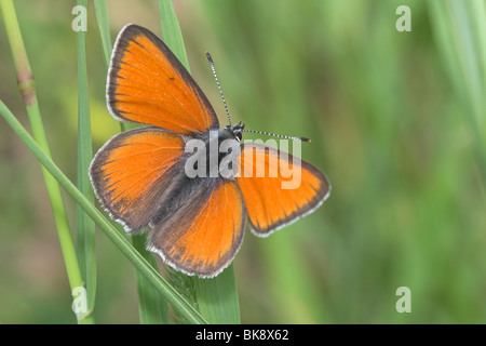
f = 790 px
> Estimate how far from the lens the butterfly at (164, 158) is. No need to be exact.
10 cm
